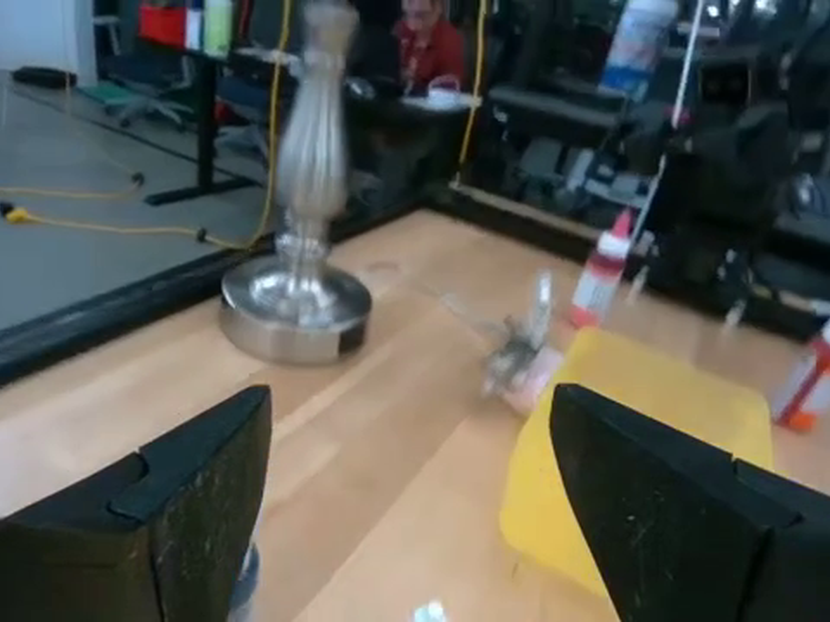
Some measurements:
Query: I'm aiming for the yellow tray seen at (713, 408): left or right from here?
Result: Right
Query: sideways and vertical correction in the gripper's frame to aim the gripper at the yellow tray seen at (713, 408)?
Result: Right by 23.2 cm / down by 13.0 cm
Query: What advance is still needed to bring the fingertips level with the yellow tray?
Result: 23.4 cm
